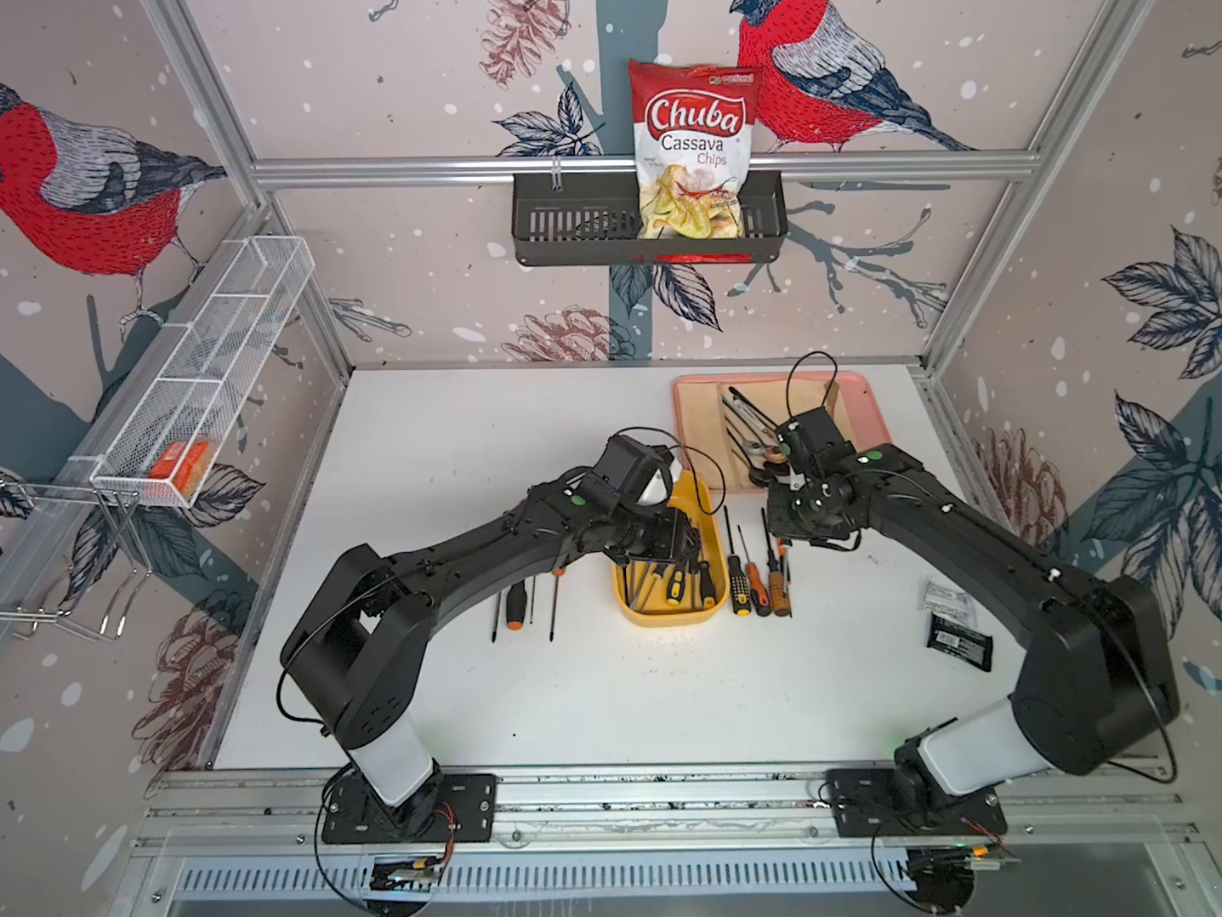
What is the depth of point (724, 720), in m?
0.83
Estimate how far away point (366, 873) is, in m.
0.71
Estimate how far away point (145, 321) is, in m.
0.77
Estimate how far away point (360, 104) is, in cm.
89.9
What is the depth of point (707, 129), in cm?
83.5
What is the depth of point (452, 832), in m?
0.73
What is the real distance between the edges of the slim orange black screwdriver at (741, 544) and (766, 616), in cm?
11.7
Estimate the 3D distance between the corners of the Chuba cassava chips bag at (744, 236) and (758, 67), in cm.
22.0
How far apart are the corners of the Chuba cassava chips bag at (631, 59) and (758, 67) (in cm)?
17.3
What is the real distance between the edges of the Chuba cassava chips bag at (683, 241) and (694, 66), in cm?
23.2
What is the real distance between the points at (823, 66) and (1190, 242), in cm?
49.8
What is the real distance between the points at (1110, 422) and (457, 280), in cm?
102.9
